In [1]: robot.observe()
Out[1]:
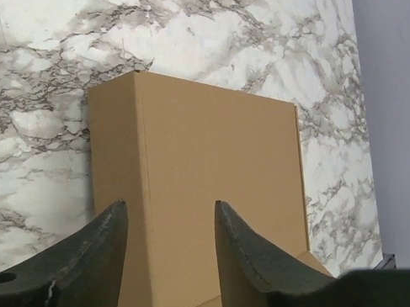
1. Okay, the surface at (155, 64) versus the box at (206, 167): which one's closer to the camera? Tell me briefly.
It looks like the box at (206, 167) is nearer.
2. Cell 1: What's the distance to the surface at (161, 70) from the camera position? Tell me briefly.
That's 378 mm.
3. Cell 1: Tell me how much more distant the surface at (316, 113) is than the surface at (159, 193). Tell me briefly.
The surface at (316, 113) is farther by 366 mm.
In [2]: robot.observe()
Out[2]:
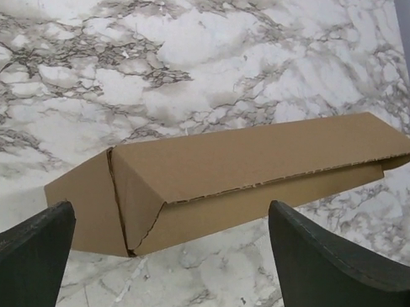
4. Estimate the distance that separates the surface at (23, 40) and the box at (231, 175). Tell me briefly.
Close to 278 mm.
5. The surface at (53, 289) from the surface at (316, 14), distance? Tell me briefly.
approx 643 mm
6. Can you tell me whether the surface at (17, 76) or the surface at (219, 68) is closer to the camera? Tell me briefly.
Pretty sure it's the surface at (17, 76).
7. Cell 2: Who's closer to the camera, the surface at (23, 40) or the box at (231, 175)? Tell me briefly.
The box at (231, 175) is nearer the lens.
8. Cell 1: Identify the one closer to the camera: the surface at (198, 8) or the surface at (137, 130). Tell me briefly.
The surface at (137, 130), by the look of it.
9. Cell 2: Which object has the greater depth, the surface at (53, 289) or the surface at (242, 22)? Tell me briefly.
The surface at (242, 22) is more distant.
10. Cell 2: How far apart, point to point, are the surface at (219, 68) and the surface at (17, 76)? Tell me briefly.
Straight line: 254 mm.
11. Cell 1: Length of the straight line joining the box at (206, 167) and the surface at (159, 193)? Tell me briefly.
It's about 58 mm.
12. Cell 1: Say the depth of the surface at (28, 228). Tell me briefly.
It's 267 mm away.
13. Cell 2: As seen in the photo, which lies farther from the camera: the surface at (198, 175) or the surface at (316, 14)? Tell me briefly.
That's the surface at (316, 14).
